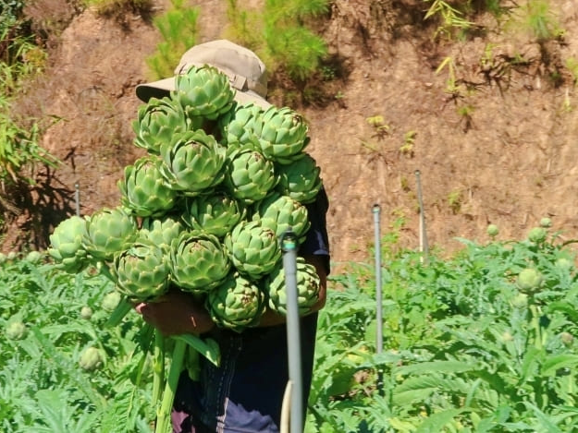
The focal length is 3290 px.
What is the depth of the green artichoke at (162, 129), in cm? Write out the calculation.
Edge pixels: (135, 142), (180, 106)
Actual size ≈ 9.6 cm
Size in the image = √((180 − 135)² + (142 − 106)²) = 58 px
Distance = focal length × actual size ÷ size in the image = 3290 × 9.6 ÷ 58 = 544.6 cm
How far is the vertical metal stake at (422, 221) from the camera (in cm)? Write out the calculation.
Edge pixels: (419, 169), (424, 262)
Actual size ≈ 37.1 cm
Size in the image = √((424 − 419)² + (262 − 169)²) = 93 px
Distance = focal length × actual size ÷ size in the image = 3290 × 37.1 ÷ 93 = 1312.5 cm
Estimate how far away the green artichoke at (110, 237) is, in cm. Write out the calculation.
Edge pixels: (83, 234), (137, 233)
Actual size ≈ 8.9 cm
Size in the image = √((137 − 83)² + (234 − 233)²) = 54 px
Distance = focal length × actual size ÷ size in the image = 3290 × 8.9 ÷ 54 = 542.2 cm
